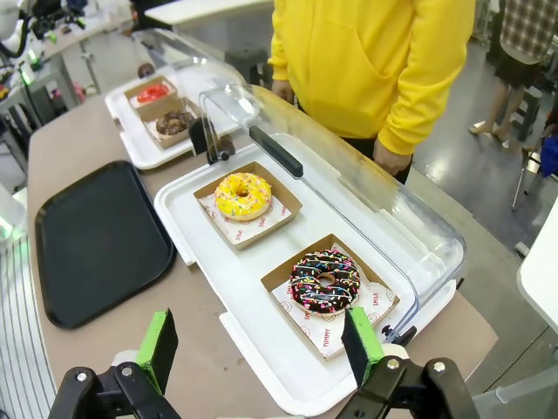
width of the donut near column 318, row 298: 9.1 centimeters
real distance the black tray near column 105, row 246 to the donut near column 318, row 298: 38.1 centimeters
